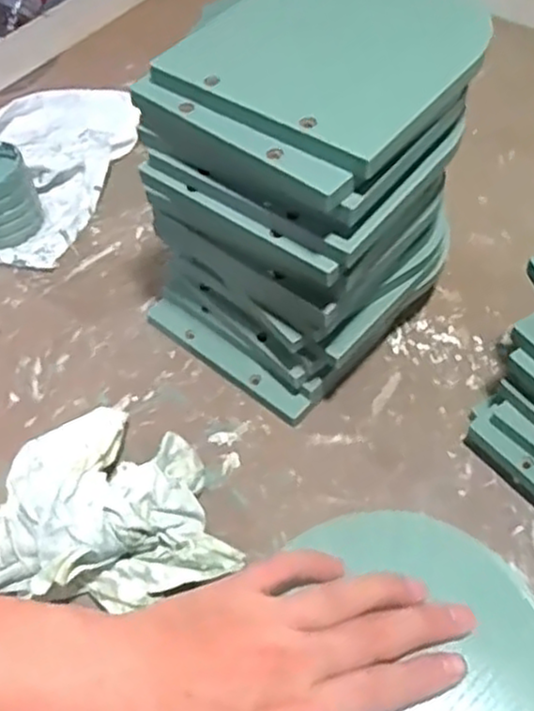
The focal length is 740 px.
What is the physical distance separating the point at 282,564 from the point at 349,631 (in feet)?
0.134

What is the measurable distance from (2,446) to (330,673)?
0.296m

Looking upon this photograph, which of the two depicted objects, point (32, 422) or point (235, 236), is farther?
point (32, 422)

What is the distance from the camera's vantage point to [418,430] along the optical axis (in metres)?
0.494

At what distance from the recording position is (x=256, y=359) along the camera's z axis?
51.6 centimetres

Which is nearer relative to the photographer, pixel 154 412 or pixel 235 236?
pixel 235 236

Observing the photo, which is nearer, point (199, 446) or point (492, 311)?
point (199, 446)

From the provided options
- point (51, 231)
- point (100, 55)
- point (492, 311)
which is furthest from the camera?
point (100, 55)

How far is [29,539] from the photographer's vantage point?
429 millimetres

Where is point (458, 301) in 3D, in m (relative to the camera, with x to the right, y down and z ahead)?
(0.146, -0.041, 0.560)

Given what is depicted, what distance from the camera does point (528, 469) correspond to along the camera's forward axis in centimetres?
45.0

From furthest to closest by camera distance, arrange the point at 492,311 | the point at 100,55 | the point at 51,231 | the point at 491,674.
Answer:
the point at 100,55, the point at 51,231, the point at 492,311, the point at 491,674

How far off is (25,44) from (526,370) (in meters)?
0.661

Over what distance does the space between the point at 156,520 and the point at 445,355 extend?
0.779ft

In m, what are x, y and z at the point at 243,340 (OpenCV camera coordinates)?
(-0.017, -0.011, 0.522)

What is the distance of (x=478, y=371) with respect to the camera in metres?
0.521

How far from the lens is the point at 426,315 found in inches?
21.71

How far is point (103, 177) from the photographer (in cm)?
65.8

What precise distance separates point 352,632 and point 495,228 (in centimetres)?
39.0

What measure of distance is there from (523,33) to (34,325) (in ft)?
1.930

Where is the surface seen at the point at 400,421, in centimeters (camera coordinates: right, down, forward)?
(9.0, 4.5, 49.9)

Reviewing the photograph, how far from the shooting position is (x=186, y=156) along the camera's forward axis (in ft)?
1.377

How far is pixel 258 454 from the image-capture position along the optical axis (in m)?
0.493
